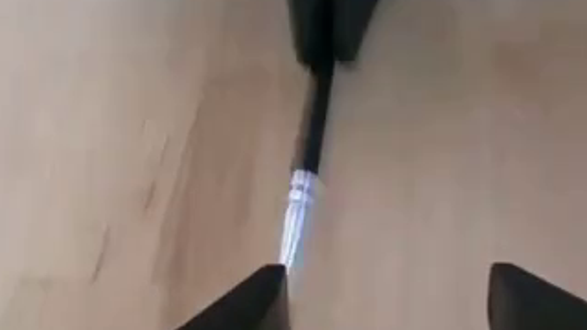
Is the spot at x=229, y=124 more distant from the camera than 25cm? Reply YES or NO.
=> NO
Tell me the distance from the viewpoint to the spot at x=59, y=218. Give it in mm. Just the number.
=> 181
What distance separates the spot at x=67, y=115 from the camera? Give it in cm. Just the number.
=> 20.2
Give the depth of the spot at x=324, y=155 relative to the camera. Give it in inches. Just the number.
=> 7.1
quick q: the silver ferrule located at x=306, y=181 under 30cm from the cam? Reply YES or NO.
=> YES
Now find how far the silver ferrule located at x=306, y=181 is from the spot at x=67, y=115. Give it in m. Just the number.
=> 0.086
